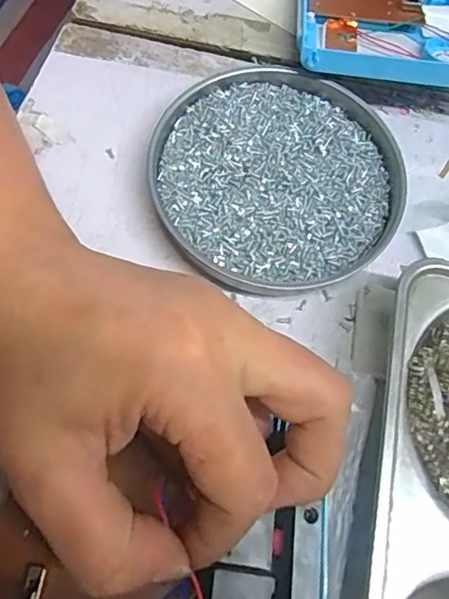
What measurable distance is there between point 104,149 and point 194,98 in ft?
0.199

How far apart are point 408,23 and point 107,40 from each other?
19.8 cm

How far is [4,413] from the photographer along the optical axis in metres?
0.169

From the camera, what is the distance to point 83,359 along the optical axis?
16.4cm

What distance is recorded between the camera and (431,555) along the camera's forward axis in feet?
0.750

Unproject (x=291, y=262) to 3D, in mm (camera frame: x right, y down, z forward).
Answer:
(35, -22, 288)

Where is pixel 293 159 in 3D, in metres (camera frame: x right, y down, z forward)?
(0.040, -0.083, 0.310)

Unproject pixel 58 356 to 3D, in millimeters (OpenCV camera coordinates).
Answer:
(-47, 13, 166)

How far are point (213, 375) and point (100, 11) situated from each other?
287 millimetres

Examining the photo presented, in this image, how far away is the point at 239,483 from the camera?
0.167 m

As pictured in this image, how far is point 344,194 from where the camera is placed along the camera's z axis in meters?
0.301

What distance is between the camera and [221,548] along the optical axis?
0.183 metres

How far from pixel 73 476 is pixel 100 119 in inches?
8.50

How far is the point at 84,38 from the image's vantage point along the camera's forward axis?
1.112 feet

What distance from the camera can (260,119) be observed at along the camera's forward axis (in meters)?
0.312

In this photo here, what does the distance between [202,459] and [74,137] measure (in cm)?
21.9

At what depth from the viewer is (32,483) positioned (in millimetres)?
171
